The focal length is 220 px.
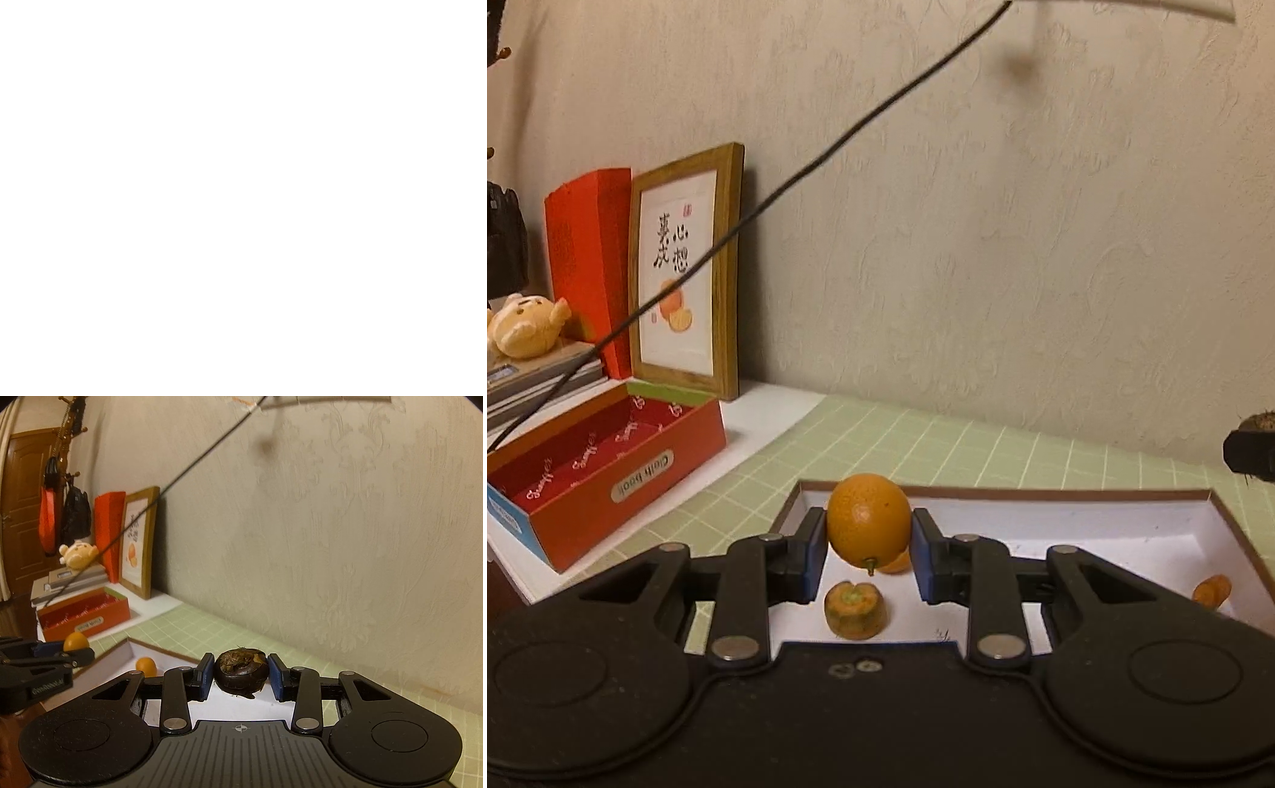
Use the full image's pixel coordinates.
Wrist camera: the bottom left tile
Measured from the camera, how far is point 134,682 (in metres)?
0.08

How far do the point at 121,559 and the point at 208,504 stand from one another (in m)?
0.46

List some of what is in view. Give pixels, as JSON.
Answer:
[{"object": "dark water chestnut", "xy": [242, 672]}]

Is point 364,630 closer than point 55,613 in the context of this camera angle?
Yes

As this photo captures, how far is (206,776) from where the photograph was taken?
3.8 centimetres

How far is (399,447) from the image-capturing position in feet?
0.72

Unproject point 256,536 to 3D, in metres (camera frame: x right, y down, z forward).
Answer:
(0.030, -0.138, 0.446)

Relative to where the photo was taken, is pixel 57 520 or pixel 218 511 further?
pixel 57 520

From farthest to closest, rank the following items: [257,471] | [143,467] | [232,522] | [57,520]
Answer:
[57,520] > [143,467] > [232,522] > [257,471]

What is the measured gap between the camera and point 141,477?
25.99 inches

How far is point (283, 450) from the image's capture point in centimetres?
34.4

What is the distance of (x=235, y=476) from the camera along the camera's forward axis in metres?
0.43

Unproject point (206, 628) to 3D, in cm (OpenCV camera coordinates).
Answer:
(-7.7, 5.4, 49.6)

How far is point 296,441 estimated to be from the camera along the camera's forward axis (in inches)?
12.63

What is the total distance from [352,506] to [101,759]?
1.299ft

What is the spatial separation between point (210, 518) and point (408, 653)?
1.671ft

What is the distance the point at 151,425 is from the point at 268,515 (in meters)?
0.60

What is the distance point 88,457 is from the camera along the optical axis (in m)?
1.06
